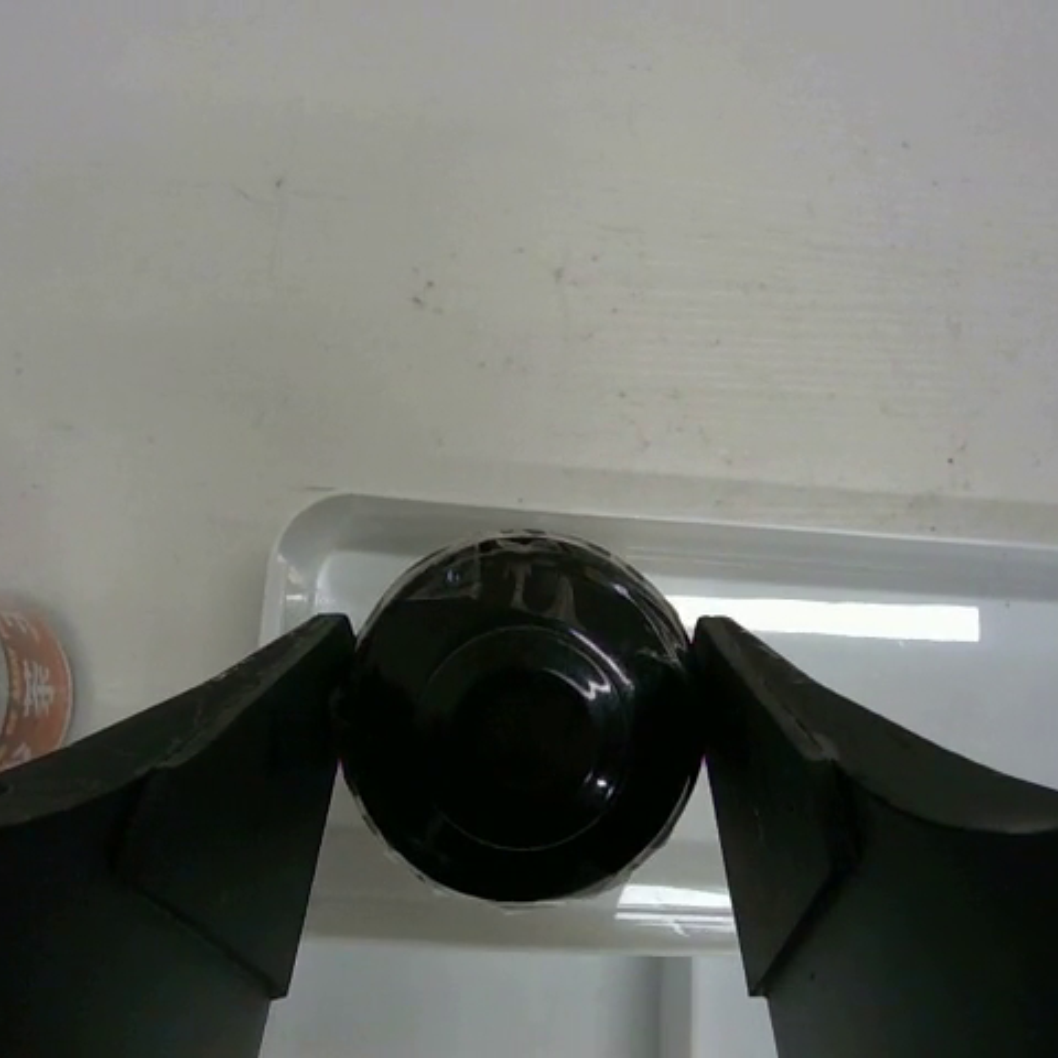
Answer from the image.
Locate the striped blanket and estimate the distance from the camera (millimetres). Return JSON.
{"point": null, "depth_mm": null}
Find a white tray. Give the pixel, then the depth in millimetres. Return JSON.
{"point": [962, 578], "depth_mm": 247}
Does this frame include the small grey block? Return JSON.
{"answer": false}
